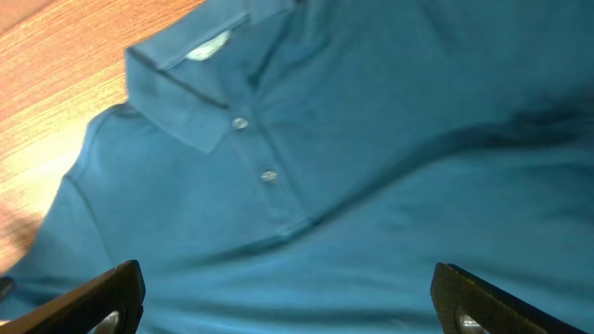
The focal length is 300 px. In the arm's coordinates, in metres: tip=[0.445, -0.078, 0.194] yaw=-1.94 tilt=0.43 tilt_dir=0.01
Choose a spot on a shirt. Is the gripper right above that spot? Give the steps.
Shirt: at (341, 153)
Where the gripper would land: (329, 196)
Gap right in the image ≈ 0.010 m
Gap up in the image ≈ 0.041 m
Image right, in the arm's axes = (cos(yaw), sin(yaw)) = (cos(-1.94), sin(-1.94)) = (-0.361, -0.933)
Image up, in the arm's axes = (-sin(yaw), cos(yaw)) = (0.933, -0.361)
Move = gap right × image right + gap up × image up = 0.010 × (-0.361, -0.933) + 0.041 × (0.933, -0.361) = (0.035, -0.024) m
Target = tip + move = (0.445, -0.078) + (0.035, -0.024) = (0.480, -0.102) m
Length of the move = √(0.035² + (-0.024)²) = 0.042 m
Lined up (within 0.02 m)? 0.042 ≥ 0.02, so no
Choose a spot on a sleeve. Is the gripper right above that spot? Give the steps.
Sleeve: at (67, 258)
Where the gripper would land: (329, 196)
Gap right in the image ≈ -0.317 m
Gap up in the image ≈ -0.088 m
Image right, in the arm's axes = (cos(yaw), sin(yaw)) = (cos(-1.94), sin(-1.94)) = (-0.361, -0.933)
Image up, in the arm's axes = (-sin(yaw), cos(yaw)) = (0.933, -0.361)
Move = gap right × image right + gap up × image up = -0.317 × (-0.361, -0.933) + (-0.088) × (0.933, -0.361) = (0.032, 0.328) m
Target = tip + move = (0.445, -0.078) + (0.032, 0.328) = (0.477, 0.250) m
Length of the move = √(0.032² + 0.328²) = 0.330 m
Lined up (within 0.02 m)? 0.330 ≥ 0.02, so no
